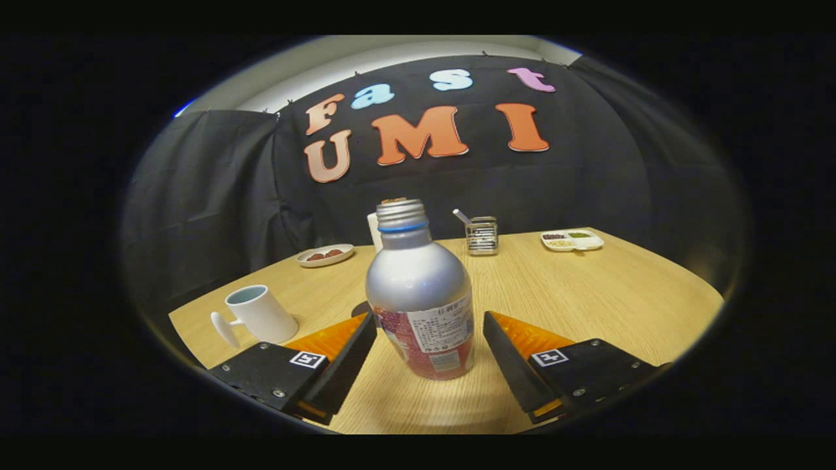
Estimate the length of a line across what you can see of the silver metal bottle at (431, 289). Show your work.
Actual size ≈ 6.5 cm
Edges: (367, 293), (471, 287)
Size in pixels = √((471 − 367)² + (293 − 287)²) = 104 px
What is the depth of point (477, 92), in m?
0.63
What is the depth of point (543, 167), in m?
0.69
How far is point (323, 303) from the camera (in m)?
0.36
